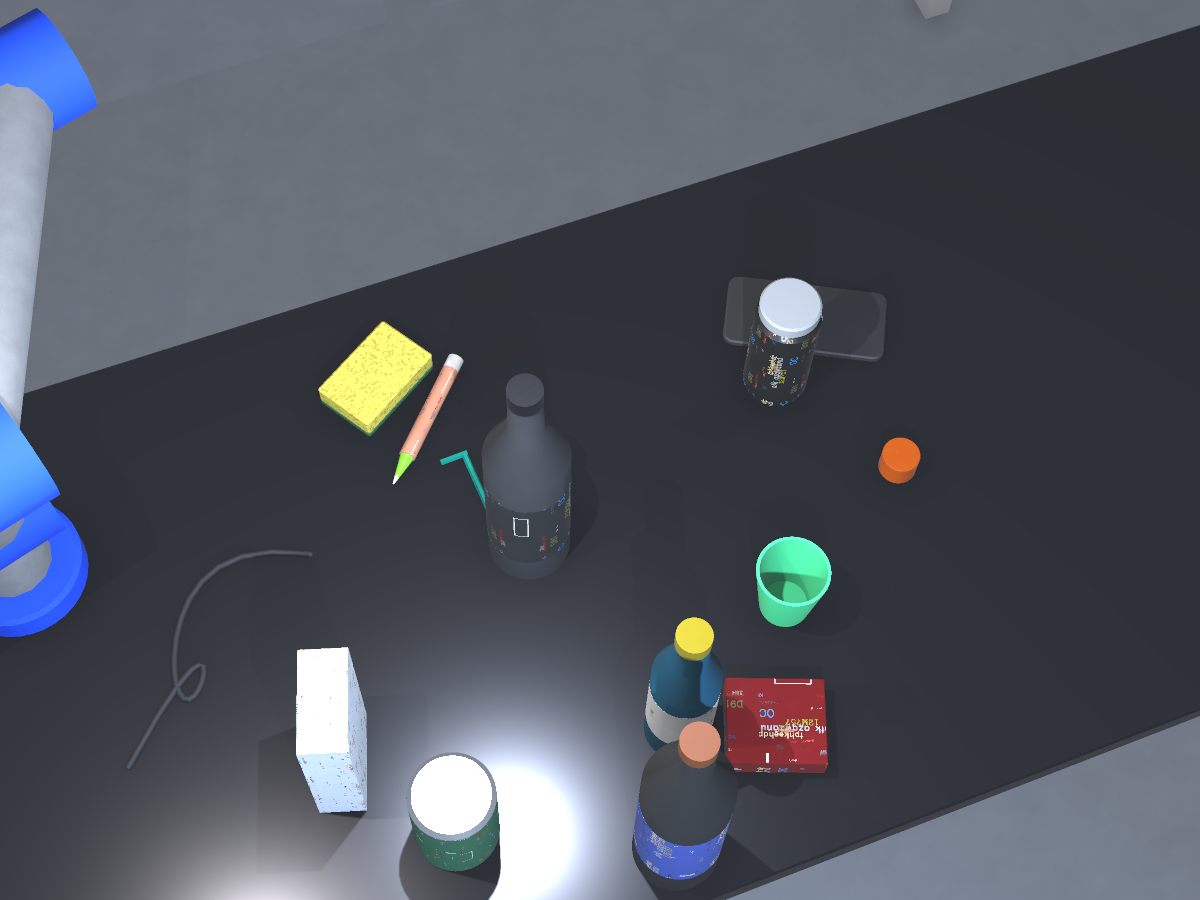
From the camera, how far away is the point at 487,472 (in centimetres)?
158.9

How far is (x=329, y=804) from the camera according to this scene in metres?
1.626

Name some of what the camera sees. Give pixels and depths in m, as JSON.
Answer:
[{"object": "sponge", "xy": [376, 378], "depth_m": 1.807}, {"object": "cup", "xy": [791, 579], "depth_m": 1.745}]

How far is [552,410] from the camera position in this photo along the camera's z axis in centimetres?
182.7

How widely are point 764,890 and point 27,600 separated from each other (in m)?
1.017

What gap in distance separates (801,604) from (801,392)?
0.254 m

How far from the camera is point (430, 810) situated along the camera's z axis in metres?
1.539

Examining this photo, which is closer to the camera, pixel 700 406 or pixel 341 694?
pixel 341 694

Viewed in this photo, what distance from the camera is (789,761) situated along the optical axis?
1649 mm

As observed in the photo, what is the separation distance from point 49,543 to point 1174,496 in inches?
41.25

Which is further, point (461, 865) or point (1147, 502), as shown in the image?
point (1147, 502)

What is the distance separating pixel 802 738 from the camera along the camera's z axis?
165.8 centimetres

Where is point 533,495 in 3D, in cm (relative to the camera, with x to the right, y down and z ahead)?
(-5.6, 3.8, 158.4)

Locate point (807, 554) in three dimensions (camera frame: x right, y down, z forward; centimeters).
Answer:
(18.6, 9.4, 170.1)

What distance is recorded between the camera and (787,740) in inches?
65.25

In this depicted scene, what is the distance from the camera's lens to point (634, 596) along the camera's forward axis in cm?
174.4

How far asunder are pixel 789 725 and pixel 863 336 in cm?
41.5

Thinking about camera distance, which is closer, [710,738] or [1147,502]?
[710,738]
